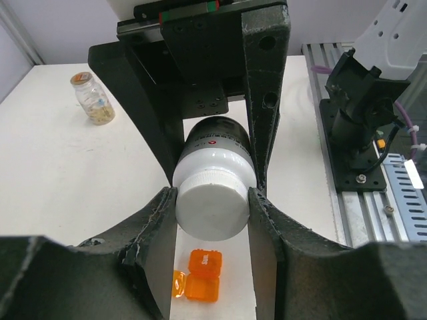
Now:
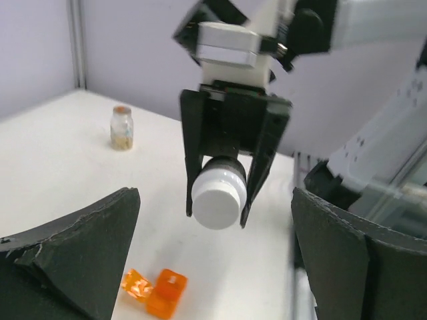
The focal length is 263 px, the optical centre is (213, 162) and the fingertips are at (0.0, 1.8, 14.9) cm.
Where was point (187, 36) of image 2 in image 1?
out of view
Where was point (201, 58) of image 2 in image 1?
out of view
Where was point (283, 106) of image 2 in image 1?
[272, 9]
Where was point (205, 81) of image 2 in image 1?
[125, 15]
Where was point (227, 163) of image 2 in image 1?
[213, 132]
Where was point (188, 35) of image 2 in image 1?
out of view
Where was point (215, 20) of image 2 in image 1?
out of view
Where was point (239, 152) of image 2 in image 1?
[227, 100]
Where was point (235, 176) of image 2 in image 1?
[228, 153]
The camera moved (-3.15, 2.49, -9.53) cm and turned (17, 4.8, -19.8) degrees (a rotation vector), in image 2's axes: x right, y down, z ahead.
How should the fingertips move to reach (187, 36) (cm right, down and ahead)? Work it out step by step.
In image 1: out of view, so can't triangulate
Depth ≈ 27.3 cm
Right of the camera ≈ -2.7 cm
Down from the camera ≈ -13.3 cm
Offset = (right, down, depth) - fingertips = (-2.7, -13.3, 27.3) - (0.0, 1.8, 14.9) = (-2.7, -15.1, 12.4) cm
Between the fingers? no
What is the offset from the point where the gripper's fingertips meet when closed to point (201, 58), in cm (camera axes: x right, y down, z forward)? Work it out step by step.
In image 1: out of view, so can't triangulate
Depth ≈ 19.3 cm
Right of the camera = (x - centre x) * depth / focal length = (201 - 213) * 19.3 / 263 = -0.9 cm
Down from the camera = (y - centre y) * depth / focal length = (58 - 162) * 19.3 / 263 = -7.6 cm
Offset = (right, down, depth) - fingertips = (-0.9, -7.6, 19.3) - (0.0, 1.8, 14.9) = (-0.9, -9.4, 4.4) cm
Between the fingers? no
